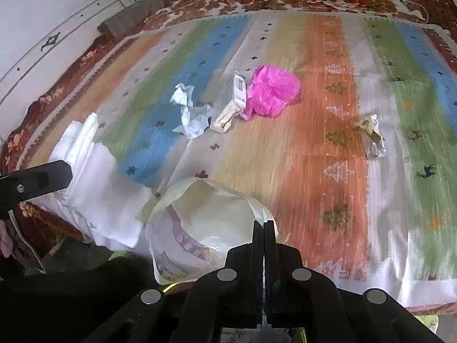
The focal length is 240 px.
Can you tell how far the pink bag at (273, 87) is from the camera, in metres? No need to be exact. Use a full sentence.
Relative to the camera, the pink bag at (273, 87) sits at a depth of 0.38 m.
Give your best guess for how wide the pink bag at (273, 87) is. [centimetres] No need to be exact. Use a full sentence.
Width-wise, the pink bag at (273, 87) comes in at 7 cm.
